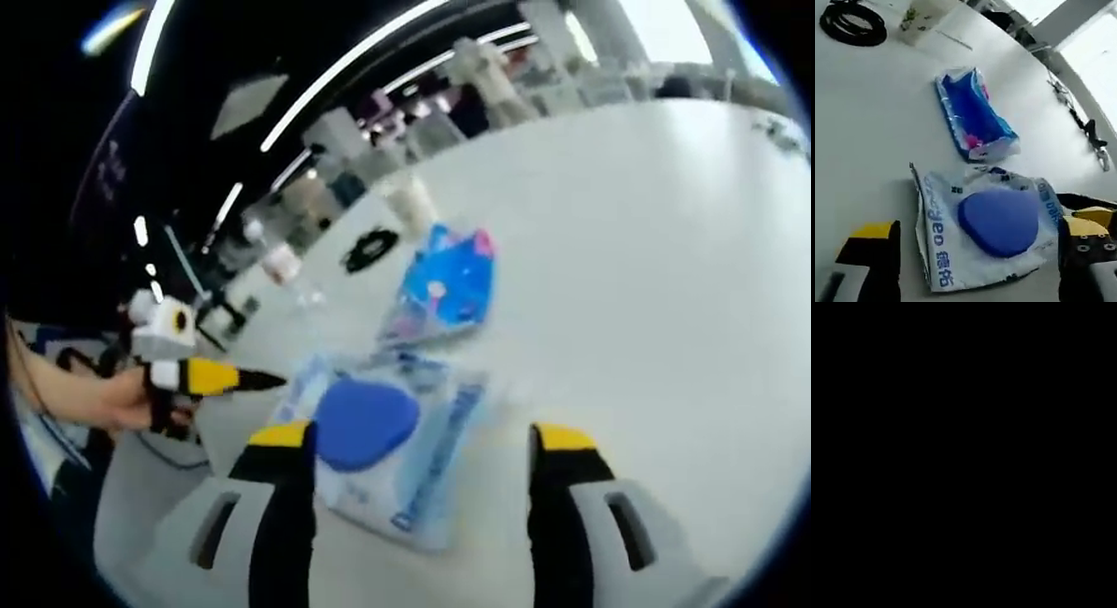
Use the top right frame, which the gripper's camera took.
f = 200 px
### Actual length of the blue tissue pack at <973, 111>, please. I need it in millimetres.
146

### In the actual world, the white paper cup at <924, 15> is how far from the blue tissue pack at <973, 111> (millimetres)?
168

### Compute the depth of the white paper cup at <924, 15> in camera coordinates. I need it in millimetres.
252

